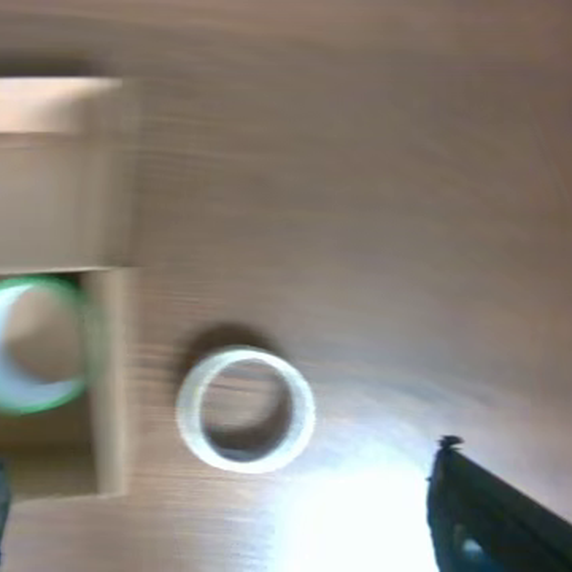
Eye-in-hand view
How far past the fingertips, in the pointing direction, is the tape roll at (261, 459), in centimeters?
23.4 cm

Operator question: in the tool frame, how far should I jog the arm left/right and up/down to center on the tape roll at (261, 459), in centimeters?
3.1 cm to the right, 21.7 cm down

